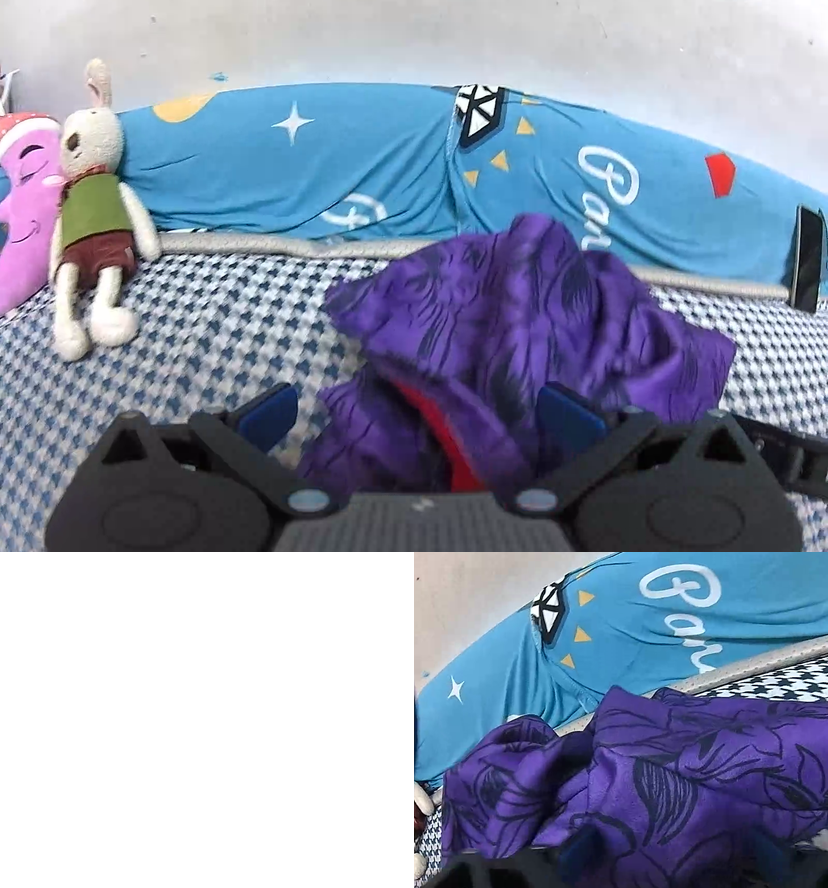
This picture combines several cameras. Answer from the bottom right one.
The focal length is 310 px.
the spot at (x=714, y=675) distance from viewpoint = 33 centimetres
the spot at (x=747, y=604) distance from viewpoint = 30 centimetres
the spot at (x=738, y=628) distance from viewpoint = 31 centimetres
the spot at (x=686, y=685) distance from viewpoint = 34 centimetres
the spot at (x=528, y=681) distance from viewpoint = 39 centimetres
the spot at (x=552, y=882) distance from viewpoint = 7 centimetres
